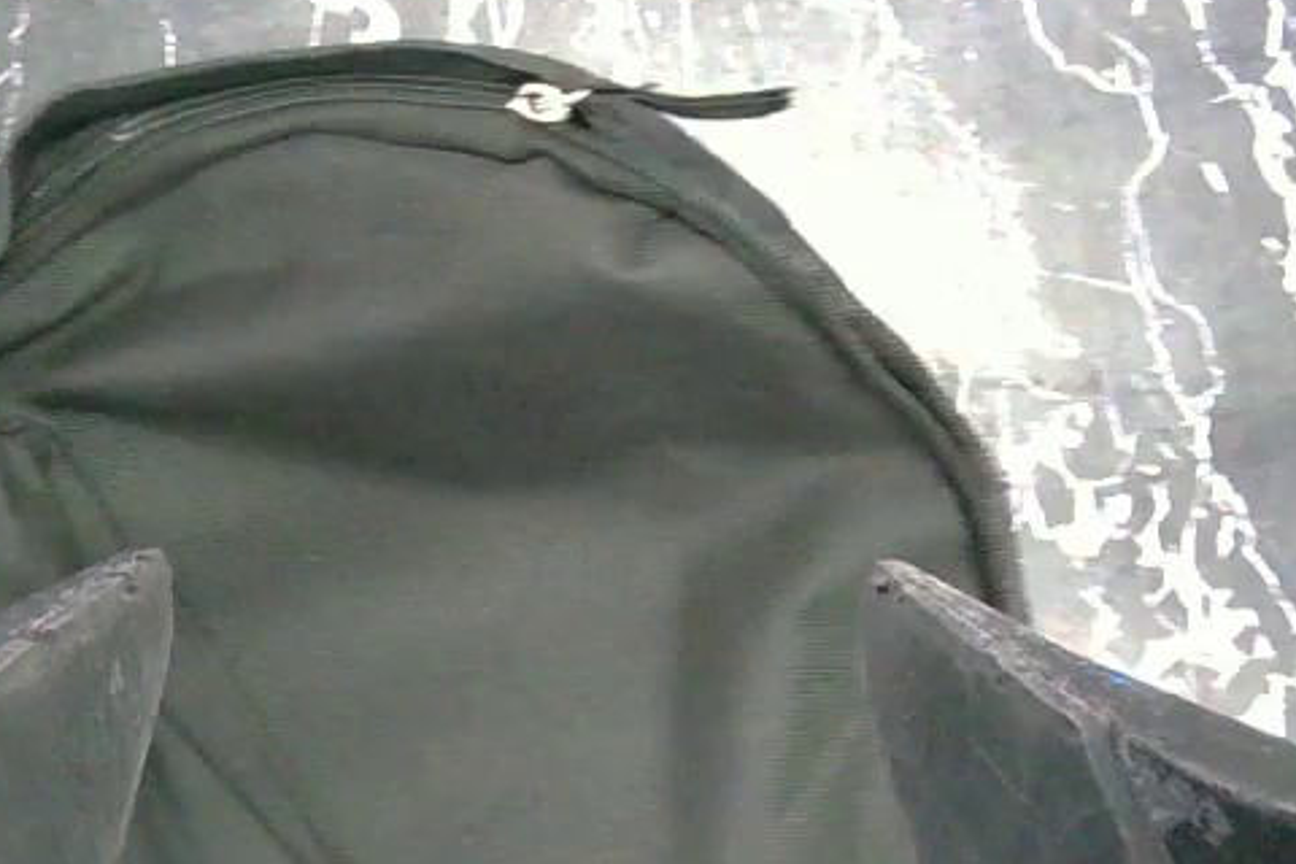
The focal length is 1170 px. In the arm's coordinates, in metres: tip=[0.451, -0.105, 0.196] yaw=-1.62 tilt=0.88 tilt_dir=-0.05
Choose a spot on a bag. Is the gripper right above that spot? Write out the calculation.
Bag: at (360, 333)
Where the gripper would land: (510, 515)
Error right in the picture ≈ -0.039 m
Error up in the picture ≈ 0.048 m
Picture right, in the arm's axes = (cos(yaw), sin(yaw)) = (cos(-1.62), sin(-1.62)) = (-0.049, -0.999)
Picture up, in the arm's axes = (-sin(yaw), cos(yaw)) = (0.999, -0.049)
Move = error right × picture right + error up × picture up = -0.039 × (-0.049, -0.999) + 0.048 × (0.999, -0.049) = (0.050, 0.037) m
Goal = tip + move = (0.451, -0.105) + (0.050, 0.037) = (0.501, -0.068) m
Distance to move = √(0.050² + 0.037²) = 0.062 m
Lined up (within 0.02 m)? 0.062 ≥ 0.02, so no
